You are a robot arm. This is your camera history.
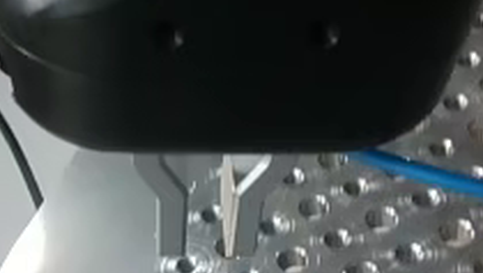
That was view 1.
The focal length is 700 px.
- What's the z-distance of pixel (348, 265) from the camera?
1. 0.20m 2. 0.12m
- 1
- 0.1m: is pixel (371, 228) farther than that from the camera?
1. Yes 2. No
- 1
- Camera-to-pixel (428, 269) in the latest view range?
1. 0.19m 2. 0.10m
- 1
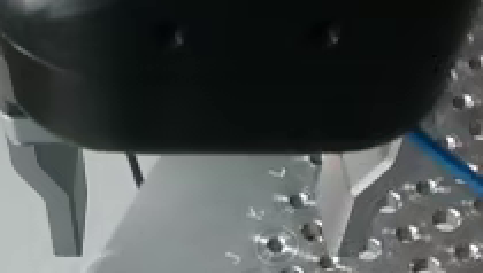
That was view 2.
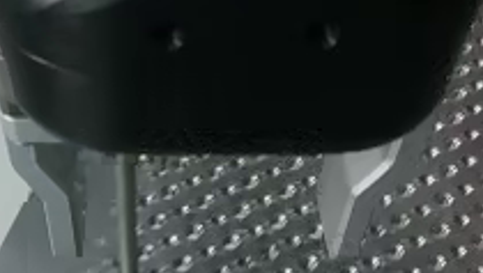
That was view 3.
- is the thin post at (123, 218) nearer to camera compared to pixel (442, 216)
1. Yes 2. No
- 1
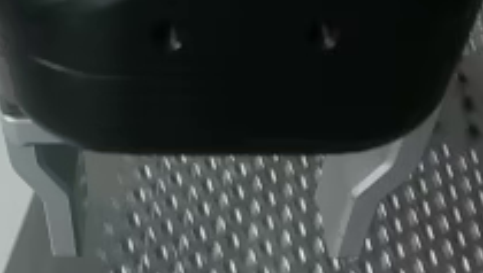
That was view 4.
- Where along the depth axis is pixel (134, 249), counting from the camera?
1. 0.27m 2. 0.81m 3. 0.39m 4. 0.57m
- 3
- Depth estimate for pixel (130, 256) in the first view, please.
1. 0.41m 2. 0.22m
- 2
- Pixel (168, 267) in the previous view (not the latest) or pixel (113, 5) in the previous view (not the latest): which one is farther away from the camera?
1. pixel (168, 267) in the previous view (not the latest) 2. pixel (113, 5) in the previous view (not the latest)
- 1
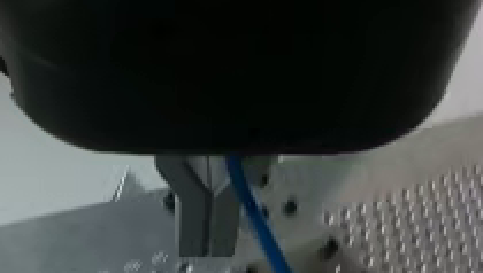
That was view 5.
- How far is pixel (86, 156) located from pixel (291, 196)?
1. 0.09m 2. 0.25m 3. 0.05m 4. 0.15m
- 4
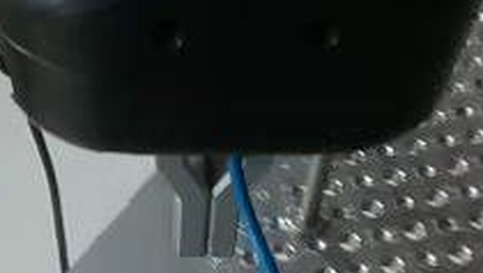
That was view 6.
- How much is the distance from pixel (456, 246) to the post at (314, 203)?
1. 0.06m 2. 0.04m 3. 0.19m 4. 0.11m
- 1
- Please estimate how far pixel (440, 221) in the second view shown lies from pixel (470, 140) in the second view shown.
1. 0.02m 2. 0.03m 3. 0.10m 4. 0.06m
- 2
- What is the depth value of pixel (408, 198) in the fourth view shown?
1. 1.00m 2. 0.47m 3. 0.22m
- 2
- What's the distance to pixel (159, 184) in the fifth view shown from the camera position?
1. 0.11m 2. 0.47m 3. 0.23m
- 2
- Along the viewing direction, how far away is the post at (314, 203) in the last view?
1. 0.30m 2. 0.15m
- 1
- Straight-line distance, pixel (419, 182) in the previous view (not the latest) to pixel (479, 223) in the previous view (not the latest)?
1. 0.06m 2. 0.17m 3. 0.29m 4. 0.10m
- 1
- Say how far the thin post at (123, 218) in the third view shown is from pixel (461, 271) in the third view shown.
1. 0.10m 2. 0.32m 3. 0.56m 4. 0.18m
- 4
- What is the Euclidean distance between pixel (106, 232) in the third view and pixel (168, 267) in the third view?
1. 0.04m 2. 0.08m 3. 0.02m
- 1
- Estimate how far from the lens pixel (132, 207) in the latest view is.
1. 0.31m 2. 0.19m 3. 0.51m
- 1
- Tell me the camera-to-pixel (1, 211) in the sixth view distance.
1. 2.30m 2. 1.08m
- 2
